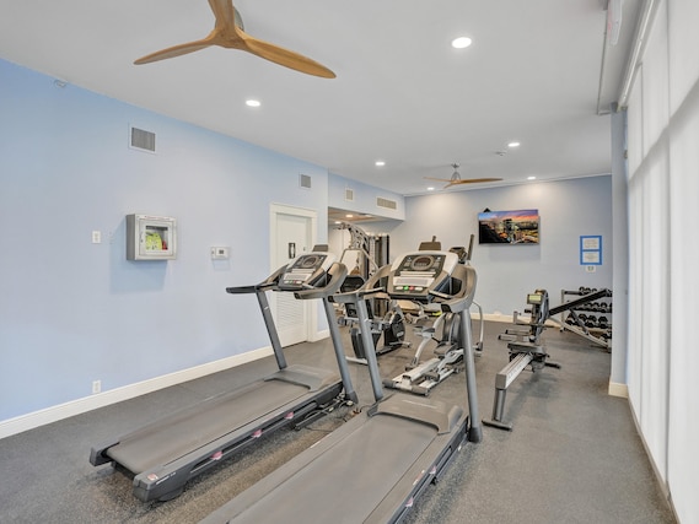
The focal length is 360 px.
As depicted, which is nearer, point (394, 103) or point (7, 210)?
point (7, 210)

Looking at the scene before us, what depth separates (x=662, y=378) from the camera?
2.08m

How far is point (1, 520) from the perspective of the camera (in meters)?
2.00

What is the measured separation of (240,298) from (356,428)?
285 cm

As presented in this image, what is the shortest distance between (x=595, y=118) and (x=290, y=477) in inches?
185

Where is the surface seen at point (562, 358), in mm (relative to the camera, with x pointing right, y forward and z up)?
(2965, 5020, -1352)

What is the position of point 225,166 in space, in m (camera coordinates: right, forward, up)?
(-1.60, 4.69, 1.24)

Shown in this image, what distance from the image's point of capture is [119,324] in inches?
143

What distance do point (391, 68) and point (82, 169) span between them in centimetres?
293

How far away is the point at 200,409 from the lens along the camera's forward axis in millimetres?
2921

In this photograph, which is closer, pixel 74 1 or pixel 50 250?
pixel 74 1

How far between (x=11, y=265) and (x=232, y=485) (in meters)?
2.52

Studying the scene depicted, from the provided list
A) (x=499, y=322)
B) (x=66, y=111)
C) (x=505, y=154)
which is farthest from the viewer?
(x=499, y=322)

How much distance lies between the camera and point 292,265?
3.55m

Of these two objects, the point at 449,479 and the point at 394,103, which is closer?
the point at 449,479

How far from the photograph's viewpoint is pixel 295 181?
573 cm

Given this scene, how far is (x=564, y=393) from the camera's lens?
377 centimetres

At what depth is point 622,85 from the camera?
323 centimetres

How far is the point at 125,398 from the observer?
3.64m

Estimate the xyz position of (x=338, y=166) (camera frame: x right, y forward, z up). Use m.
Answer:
(-0.19, 6.28, 1.66)

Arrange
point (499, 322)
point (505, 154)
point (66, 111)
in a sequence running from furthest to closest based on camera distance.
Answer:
point (499, 322) > point (505, 154) > point (66, 111)

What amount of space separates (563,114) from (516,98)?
82 cm

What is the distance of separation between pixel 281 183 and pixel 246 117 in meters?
1.49
